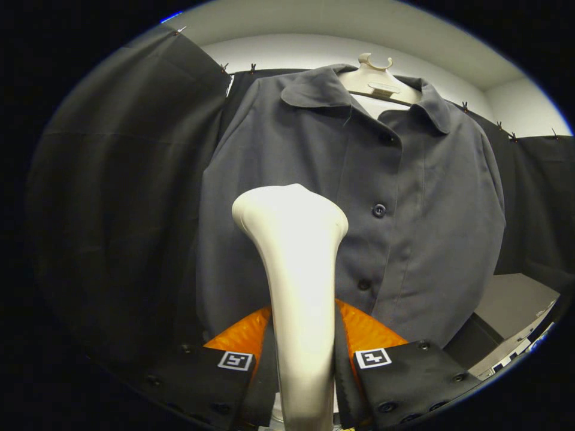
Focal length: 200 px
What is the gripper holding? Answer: It is holding a cream-white object that looks like a handheld garment steamer.
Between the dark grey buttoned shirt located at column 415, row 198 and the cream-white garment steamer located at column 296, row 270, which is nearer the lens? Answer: The cream-white garment steamer.
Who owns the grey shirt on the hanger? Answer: I can't tell from the photo who owns the shirt.
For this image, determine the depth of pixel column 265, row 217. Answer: 12.0 cm.
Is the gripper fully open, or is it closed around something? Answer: The gripper is closed around something.
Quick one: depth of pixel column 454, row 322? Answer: 17.3 cm.
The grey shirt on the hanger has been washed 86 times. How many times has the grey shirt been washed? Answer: The grey shirt has been washed 86 times.
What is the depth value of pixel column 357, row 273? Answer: 21.0 cm.
